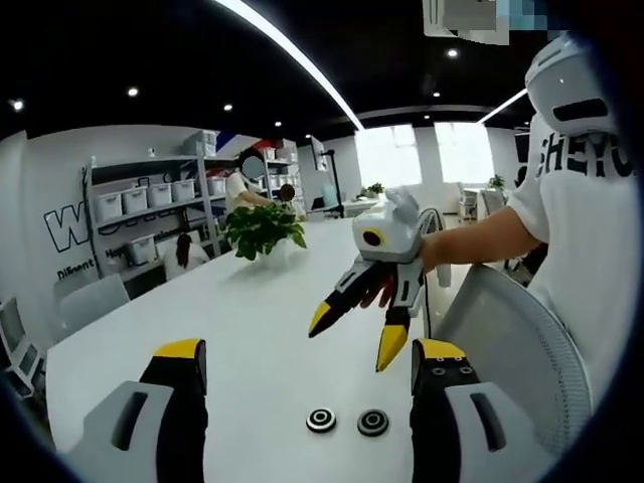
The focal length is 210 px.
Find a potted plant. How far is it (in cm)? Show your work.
Pixel: (260, 230)
Edge pixels: (228, 241), (303, 232)
Span in the image = √((303 − 228)² + (241 − 232)²) = 76 px
True span ≈ 33.4 cm
Distance = focal length × true span / span in the image = 210 × 33.4 / 76 = 92.3 cm
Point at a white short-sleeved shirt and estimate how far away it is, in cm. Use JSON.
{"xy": [173, 267], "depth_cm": 184.9}
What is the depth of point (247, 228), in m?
0.842
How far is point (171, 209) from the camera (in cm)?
236.2
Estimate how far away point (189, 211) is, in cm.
261.5
